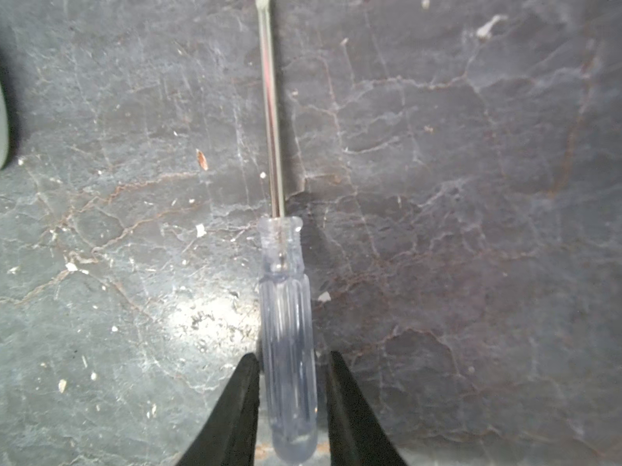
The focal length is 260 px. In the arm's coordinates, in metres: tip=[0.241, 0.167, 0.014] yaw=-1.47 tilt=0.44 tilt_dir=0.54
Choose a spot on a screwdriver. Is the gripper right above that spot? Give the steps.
Screwdriver: pixel (300, 440)
Spot straight below the gripper: (290, 371)
Error right in the image ≈ 0.004 m
Error up in the image ≈ -0.023 m
Image right, in the arm's axes = (cos(yaw), sin(yaw)) = (cos(-1.47), sin(-1.47)) = (0.101, -0.995)
Image up, in the arm's axes = (-sin(yaw), cos(yaw)) = (0.995, 0.101)
Move = error right × image right + error up × image up = 0.004 × (0.101, -0.995) + (-0.023) × (0.995, 0.101) = (-0.022, -0.006) m
New position = tip + move = (0.241, 0.167) + (-0.022, -0.006) = (0.219, 0.161) m
Distance to move = √((-0.022)² + (-0.006)²) = 0.023 m
Lined up (within 0.02 m)? 0.023 ≥ 0.02, so no
